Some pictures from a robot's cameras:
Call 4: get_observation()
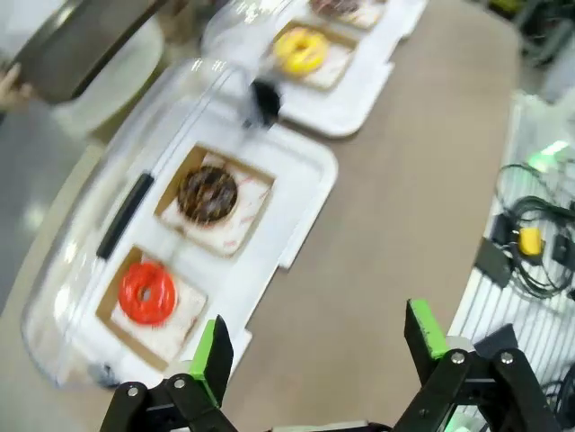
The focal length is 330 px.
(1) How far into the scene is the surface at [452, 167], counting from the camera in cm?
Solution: 53.7
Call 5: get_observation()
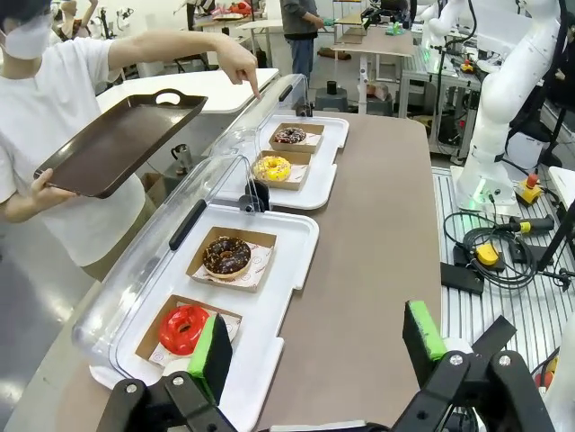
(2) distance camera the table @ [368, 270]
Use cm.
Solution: 61.9
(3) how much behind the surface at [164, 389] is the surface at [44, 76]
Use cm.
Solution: 37.9
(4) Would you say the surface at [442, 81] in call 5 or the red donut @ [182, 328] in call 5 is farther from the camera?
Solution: surface at [442, 81] in call 5
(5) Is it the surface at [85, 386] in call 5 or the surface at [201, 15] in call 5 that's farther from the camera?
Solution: surface at [201, 15] in call 5
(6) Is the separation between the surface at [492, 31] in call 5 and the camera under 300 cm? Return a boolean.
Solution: true
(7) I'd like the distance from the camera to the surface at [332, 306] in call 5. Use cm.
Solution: 55.8
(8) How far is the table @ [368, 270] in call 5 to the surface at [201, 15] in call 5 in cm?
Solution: 425.7
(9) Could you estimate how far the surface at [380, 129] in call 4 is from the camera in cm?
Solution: 54.5
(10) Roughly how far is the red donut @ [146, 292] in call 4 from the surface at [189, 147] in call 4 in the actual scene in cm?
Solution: 23.4
